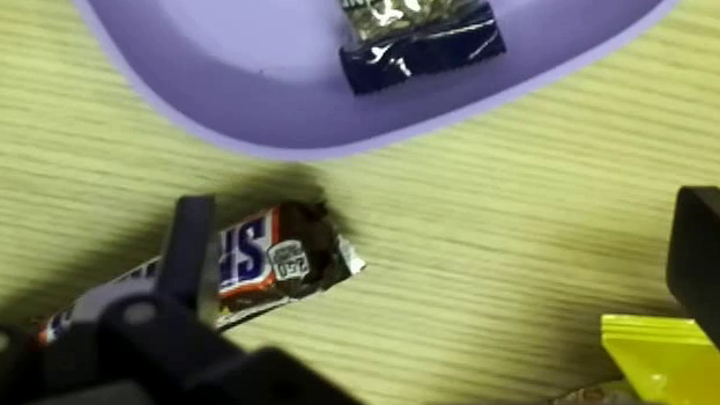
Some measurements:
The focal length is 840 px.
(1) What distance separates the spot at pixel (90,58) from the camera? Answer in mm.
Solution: Its depth is about 248 millimetres.
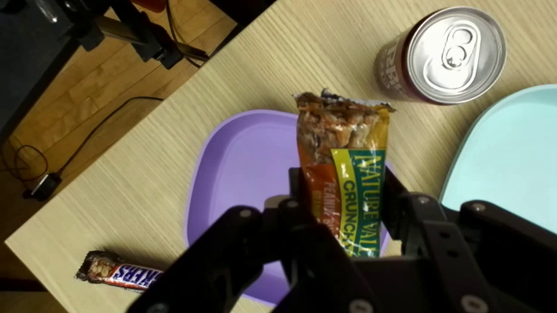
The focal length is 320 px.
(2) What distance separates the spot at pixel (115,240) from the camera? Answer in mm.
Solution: Its depth is about 347 millimetres.
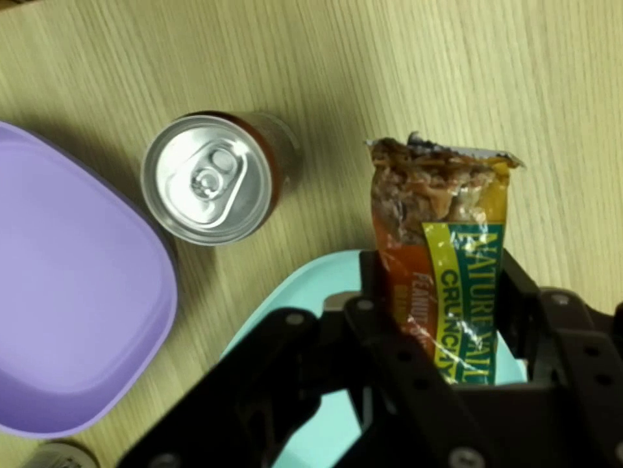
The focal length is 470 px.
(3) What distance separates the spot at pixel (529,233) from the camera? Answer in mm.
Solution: Its depth is about 294 millimetres.
